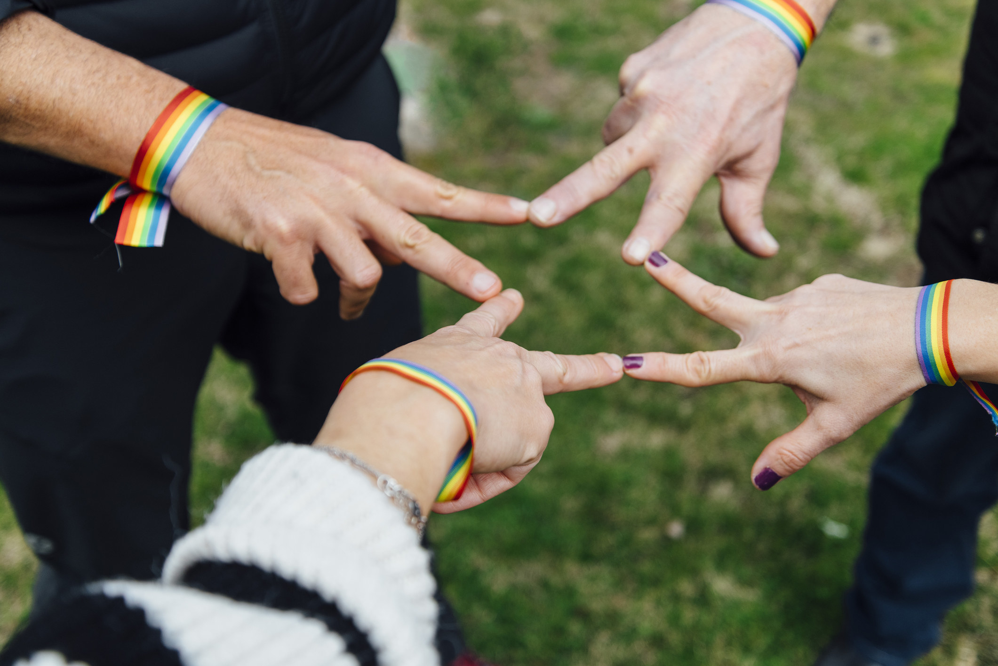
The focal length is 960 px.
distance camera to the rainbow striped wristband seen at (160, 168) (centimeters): 55.4
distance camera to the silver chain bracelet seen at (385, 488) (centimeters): 43.9
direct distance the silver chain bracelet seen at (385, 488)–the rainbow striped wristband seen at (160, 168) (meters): 0.247
